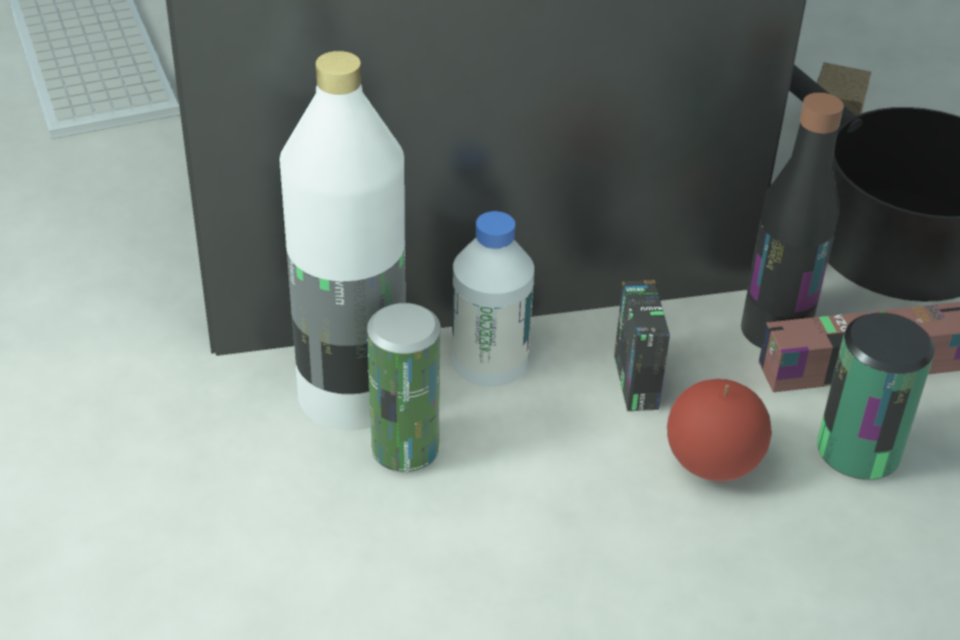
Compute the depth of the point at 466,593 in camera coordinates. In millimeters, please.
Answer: 1059 millimetres
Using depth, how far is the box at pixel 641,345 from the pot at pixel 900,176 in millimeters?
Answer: 418 millimetres
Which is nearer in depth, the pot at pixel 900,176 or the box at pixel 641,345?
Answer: the box
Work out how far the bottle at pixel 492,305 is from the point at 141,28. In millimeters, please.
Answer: 653 millimetres
